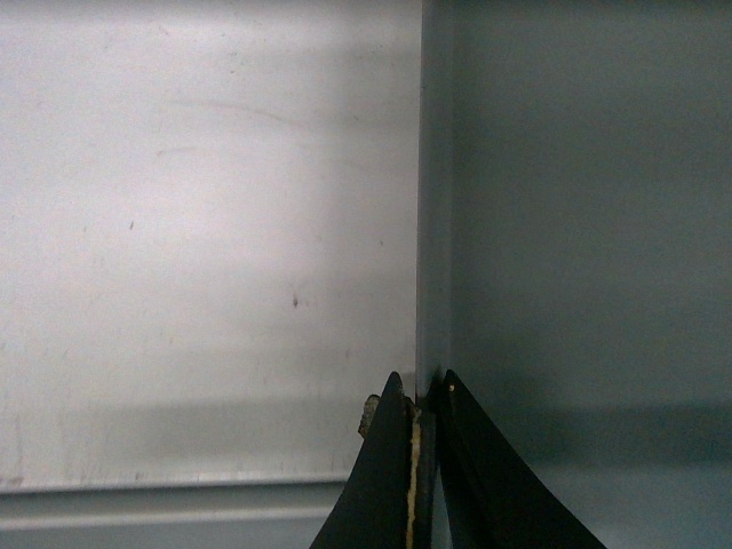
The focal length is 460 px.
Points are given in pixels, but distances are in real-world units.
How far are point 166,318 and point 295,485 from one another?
1.86 inches

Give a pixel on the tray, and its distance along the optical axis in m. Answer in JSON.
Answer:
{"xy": [572, 229], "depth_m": 0.107}

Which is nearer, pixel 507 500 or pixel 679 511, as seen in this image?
pixel 507 500

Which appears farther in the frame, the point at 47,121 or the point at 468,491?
the point at 47,121

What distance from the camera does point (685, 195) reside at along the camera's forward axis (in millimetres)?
111

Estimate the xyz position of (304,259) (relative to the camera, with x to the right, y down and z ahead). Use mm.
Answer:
(-16, -6, 108)

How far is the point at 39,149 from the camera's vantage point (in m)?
0.110

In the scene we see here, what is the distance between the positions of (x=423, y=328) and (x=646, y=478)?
0.058 metres

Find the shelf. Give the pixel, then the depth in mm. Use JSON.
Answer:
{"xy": [207, 229], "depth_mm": 108}

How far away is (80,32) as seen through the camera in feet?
0.362

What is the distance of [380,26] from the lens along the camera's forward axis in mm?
114

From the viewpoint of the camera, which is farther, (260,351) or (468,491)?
(260,351)

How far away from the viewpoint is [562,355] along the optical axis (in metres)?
0.103

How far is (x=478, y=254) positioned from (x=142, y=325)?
0.259 ft

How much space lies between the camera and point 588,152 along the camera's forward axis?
109 mm

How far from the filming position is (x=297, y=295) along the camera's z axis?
107 millimetres

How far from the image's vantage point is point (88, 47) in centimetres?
11.1

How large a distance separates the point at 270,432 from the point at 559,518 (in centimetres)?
6.2

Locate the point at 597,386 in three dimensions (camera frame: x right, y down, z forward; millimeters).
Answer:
(50, 23, 102)
